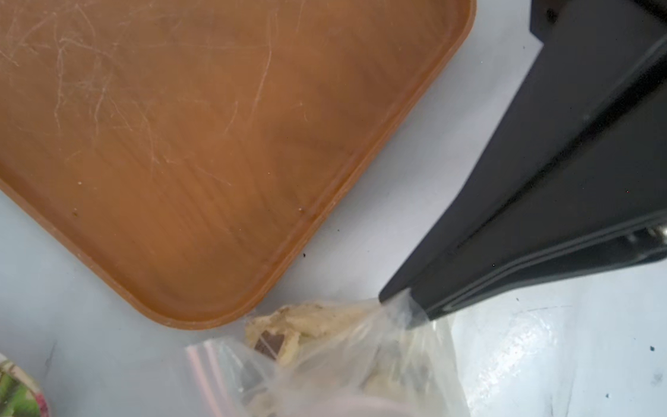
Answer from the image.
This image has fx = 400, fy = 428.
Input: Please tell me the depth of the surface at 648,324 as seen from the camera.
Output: Close to 8 inches.
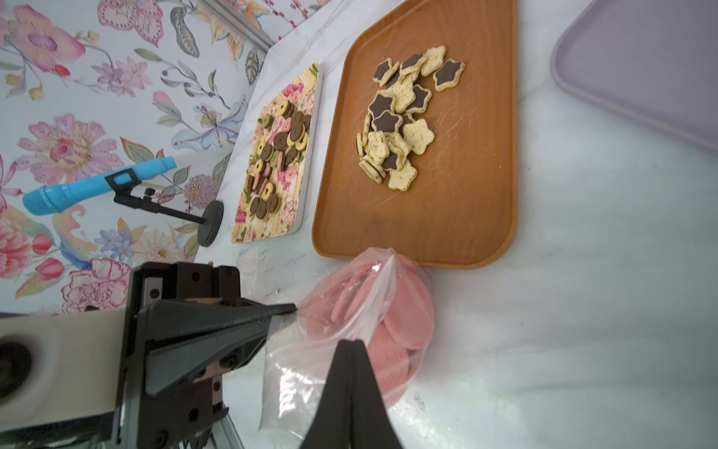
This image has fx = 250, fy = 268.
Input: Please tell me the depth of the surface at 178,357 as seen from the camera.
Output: Close to 5 inches.
